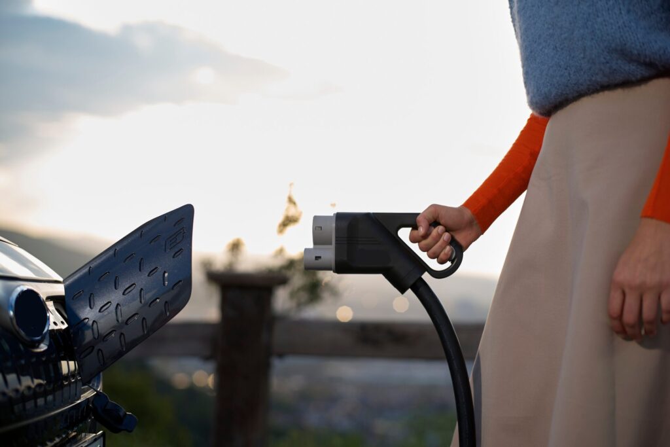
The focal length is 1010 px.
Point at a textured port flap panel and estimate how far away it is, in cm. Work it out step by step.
Position in the image: (130, 290)
Opposite edges: (76, 358), (192, 206)
Span in the image = √((192 - 76)² + (358 - 206)²) = 191 px
Physical span ≈ 25.0 cm
Depth = focal length × physical span / span in the image = 1010 × 25.0 / 191 = 132.2 cm
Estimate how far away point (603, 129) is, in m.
1.257
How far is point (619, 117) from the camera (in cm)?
125.0
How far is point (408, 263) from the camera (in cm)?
140.4
